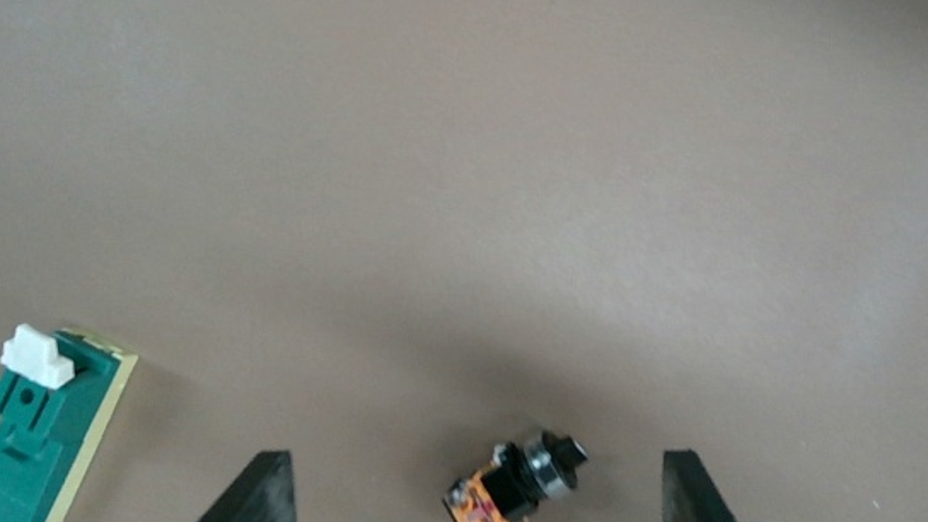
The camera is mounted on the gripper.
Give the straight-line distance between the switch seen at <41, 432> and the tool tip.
My estimate: 326 mm.

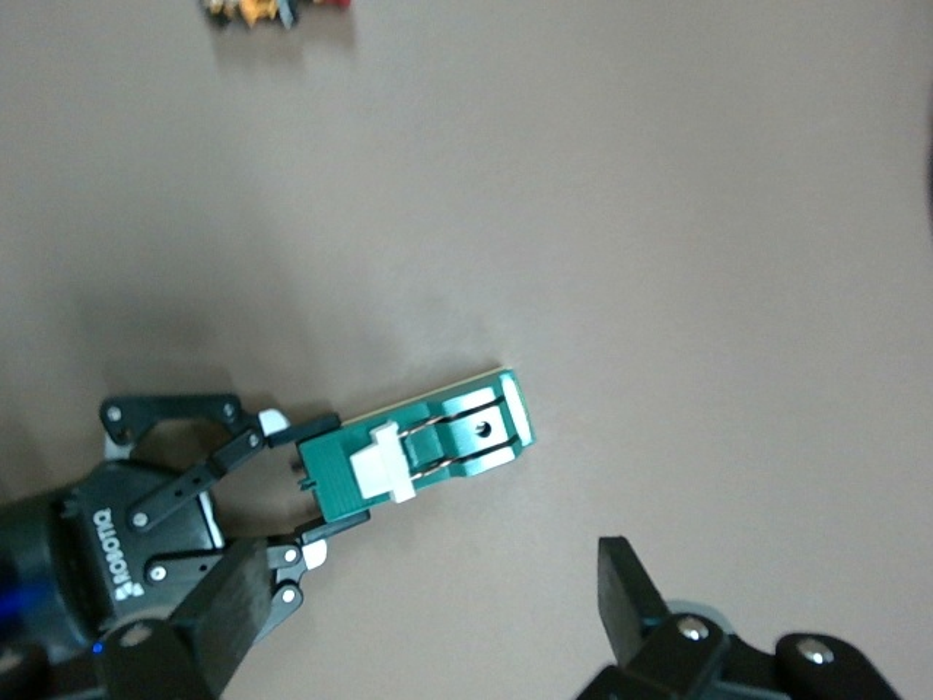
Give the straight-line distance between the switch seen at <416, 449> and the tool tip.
My estimate: 132 mm.

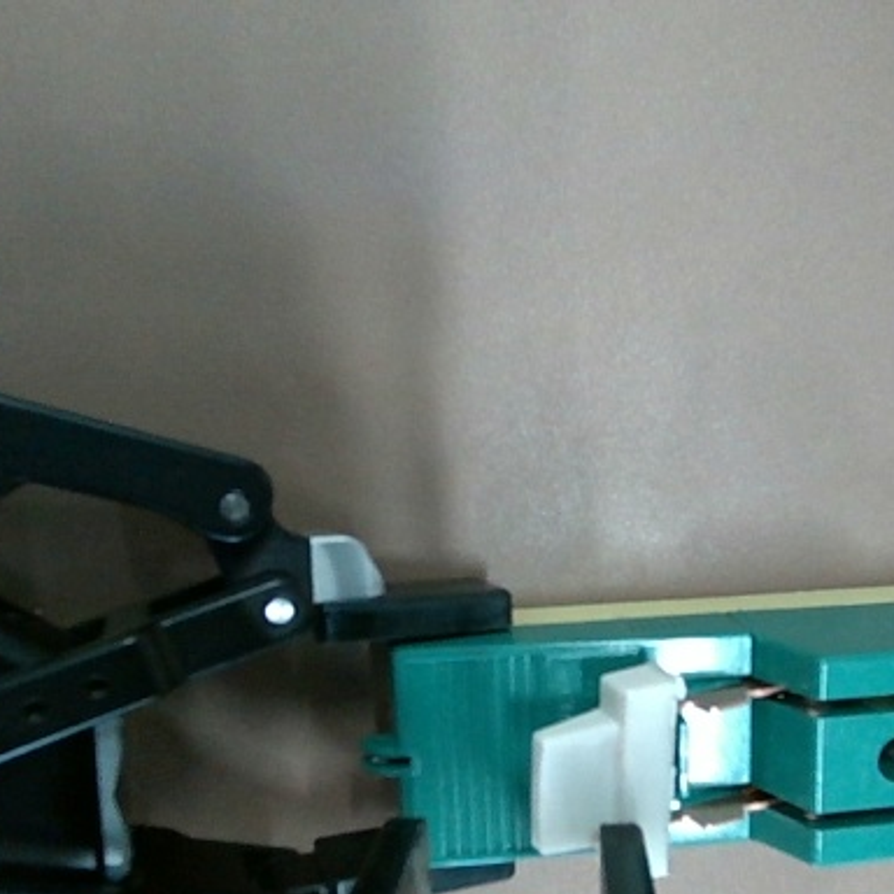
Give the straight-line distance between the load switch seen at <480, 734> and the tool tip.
My estimate: 28 mm.

